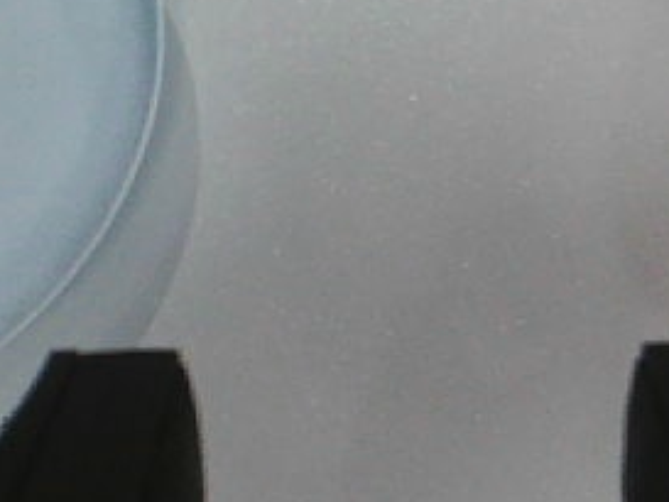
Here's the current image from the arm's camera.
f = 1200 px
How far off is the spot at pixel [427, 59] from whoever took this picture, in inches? Measured from the camera, the spot at pixel [427, 59] is 12.3 in away.
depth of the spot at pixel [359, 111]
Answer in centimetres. In camera coordinates, the spot at pixel [359, 111] has a depth of 31.3 cm.
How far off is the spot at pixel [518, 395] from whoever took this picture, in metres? The spot at pixel [518, 395] lies at roughly 0.293 m from the camera.
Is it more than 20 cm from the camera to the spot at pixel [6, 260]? Yes
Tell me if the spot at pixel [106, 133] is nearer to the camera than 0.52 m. Yes
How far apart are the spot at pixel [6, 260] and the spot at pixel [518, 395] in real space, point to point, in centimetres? The real-world distance between the spot at pixel [6, 260] and the spot at pixel [518, 395] is approximately 13.3 cm.
